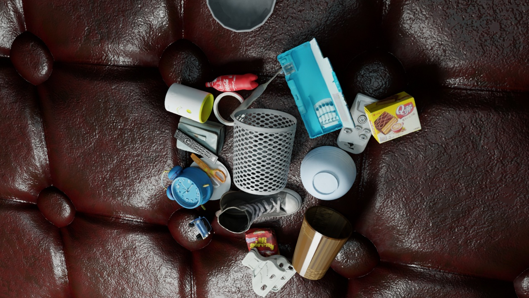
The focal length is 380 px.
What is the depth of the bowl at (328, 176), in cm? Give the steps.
Edge pixels: (299, 173), (356, 173)
True size parallel to the image plane ≈ 14.8 cm
Apparent size = 356 − 299 = 57 px
Depth = focal length × true size ÷ apparent size = 380 × 14.8 ÷ 57 = 98.7 cm
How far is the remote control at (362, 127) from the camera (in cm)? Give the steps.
Edge pixels: (371, 97), (347, 151)
True size parallel to the image plane ≈ 15.1 cm
Apparent size = √((371 − 347)² + (151 − 97)²) = 59 px
Depth = focal length × true size ÷ apparent size = 380 × 15.1 ÷ 59 = 97.3 cm
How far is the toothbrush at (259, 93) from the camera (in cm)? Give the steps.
Edge pixels: (232, 118), (281, 68)
True size parallel to the image plane ≈ 18.3 cm
Apparent size = √((281 − 232)² + (118 − 68)²) = 70 px
Depth = focal length × true size ÷ apparent size = 380 × 18.3 ÷ 70 = 99.3 cm
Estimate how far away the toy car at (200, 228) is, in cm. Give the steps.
Edge pixels: (195, 218), (207, 236)
True size parallel to the image plane ≈ 6.5 cm
Apparent size = √((207 − 195)² + (236 − 218)²) = 22 px
Depth = focal length × true size ÷ apparent size = 380 × 6.5 ÷ 22 = 112.3 cm
